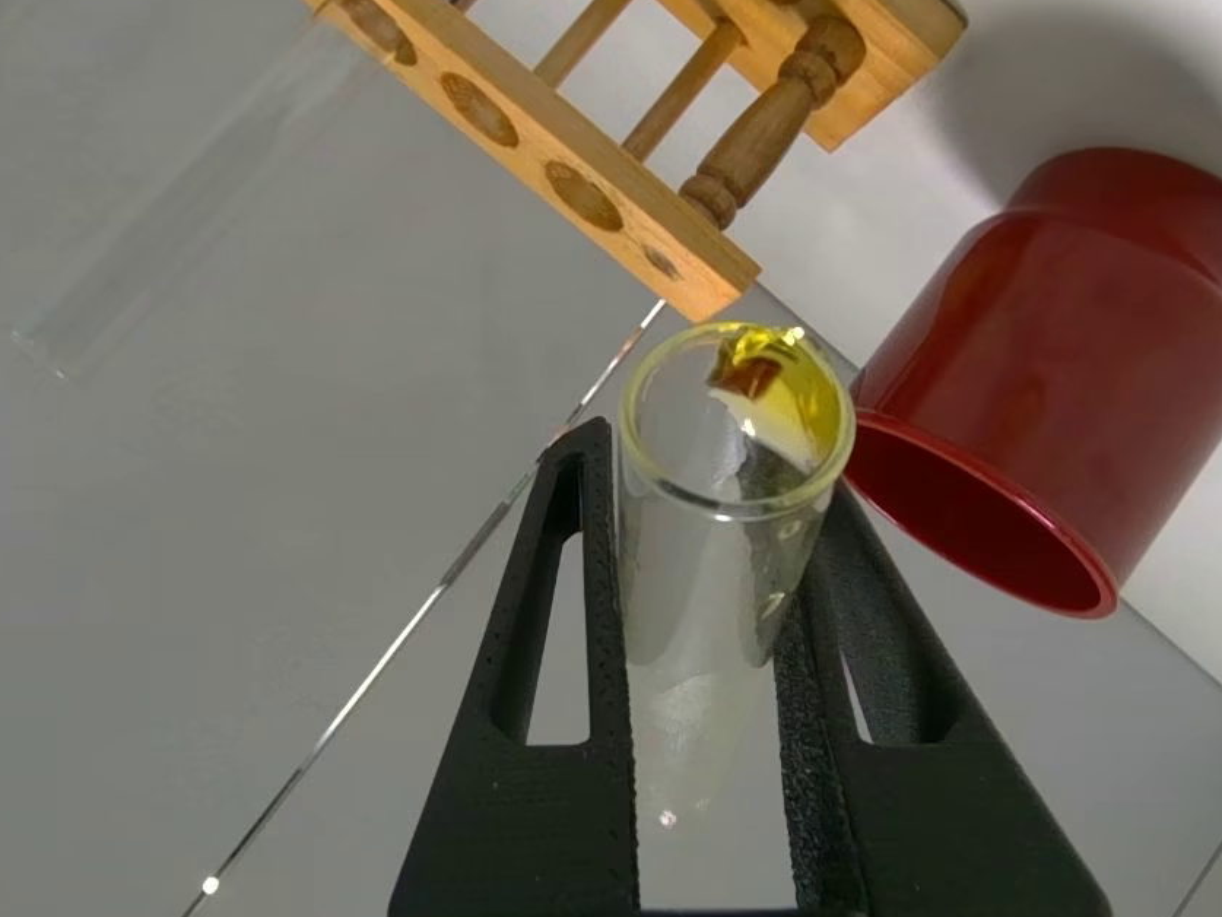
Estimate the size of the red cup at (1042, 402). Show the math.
True span ≈ 11.4 cm
Opposite edges: (946, 556), (1191, 167)
Span in pixels = sqrt((1191 - 946)^2 + (556 - 167)^2) = 460 px
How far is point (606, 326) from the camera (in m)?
0.43
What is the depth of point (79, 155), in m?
0.39
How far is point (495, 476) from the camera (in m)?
0.43
